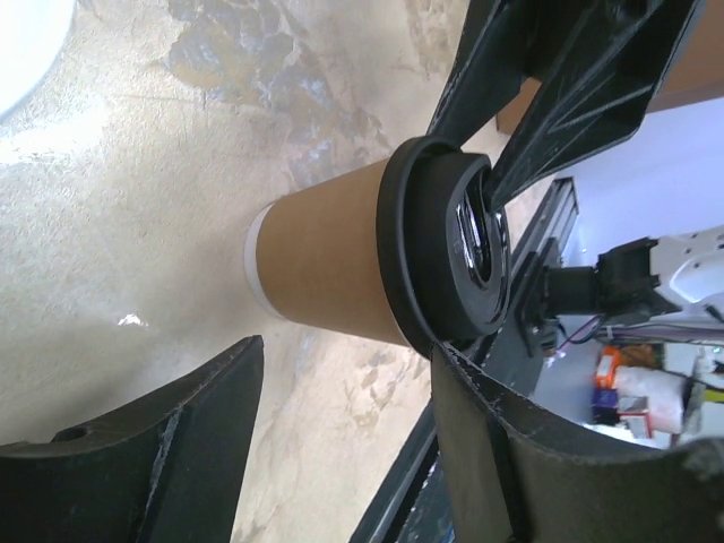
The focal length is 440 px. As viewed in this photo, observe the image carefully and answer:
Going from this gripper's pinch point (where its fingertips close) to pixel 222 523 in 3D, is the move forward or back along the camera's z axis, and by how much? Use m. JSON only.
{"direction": "back", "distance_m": 0.043}

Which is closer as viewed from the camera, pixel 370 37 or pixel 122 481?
pixel 122 481

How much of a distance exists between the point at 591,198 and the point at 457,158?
28.39 inches

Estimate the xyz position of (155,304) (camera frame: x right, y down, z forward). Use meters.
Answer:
(-0.085, 0.012, 0.174)

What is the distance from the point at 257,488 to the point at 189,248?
0.387 feet

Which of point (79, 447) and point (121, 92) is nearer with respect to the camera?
point (79, 447)

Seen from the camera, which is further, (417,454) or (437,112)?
(417,454)

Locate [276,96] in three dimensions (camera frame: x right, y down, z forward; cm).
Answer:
(-4.9, -9.3, 23.0)

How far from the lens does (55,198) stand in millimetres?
147

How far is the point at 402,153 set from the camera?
15.7 cm

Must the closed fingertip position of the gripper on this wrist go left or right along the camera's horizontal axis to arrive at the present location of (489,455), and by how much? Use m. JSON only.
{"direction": "right", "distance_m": 0.030}

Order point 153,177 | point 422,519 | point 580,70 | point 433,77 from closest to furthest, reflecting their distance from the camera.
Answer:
point 580,70
point 153,177
point 422,519
point 433,77

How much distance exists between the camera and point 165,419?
0.08 m

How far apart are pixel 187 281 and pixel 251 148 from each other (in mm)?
74

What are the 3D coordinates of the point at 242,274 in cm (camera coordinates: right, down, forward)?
(-6.0, 0.0, 20.9)

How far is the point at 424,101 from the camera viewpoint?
36.0cm

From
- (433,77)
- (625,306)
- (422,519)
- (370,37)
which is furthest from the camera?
(625,306)

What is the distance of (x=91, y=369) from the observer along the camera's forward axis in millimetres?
154

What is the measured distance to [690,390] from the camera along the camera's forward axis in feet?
2.55

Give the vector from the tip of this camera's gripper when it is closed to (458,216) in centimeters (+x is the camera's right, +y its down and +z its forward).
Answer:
(4.0, -4.5, 0.7)

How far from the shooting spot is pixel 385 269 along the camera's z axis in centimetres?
14.6

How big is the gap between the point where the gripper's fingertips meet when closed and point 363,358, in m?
0.14

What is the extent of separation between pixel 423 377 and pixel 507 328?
180 mm

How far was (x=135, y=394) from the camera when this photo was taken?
16.6 centimetres

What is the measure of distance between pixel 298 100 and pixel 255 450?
184 mm

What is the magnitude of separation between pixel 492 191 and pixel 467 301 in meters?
0.05

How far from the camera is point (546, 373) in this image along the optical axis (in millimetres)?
588
